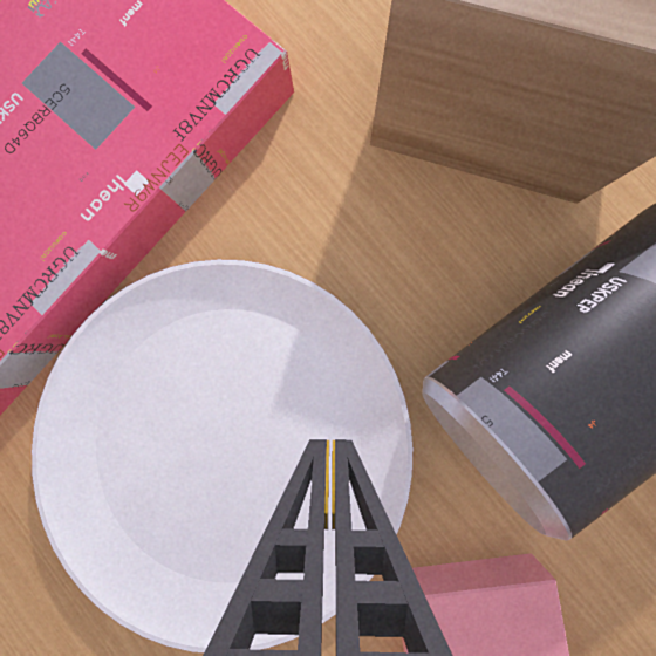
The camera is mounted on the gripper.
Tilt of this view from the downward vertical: 4 degrees
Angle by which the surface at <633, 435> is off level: 7 degrees
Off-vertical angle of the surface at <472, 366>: 22 degrees
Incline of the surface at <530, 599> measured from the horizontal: 0 degrees
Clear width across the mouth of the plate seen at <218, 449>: 17 cm
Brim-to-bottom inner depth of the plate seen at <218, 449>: 1 cm
